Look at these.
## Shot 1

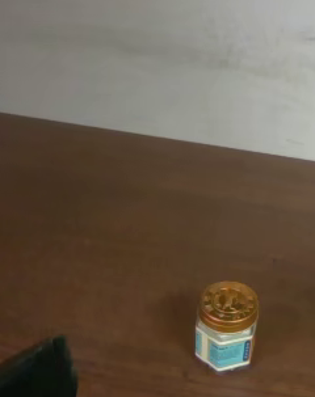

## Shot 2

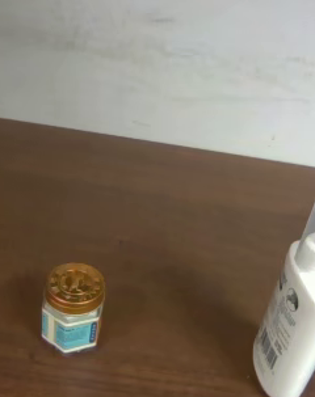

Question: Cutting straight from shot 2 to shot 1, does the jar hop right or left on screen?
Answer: right

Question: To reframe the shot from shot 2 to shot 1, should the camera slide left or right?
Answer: left

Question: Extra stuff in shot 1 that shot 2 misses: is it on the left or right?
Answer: left

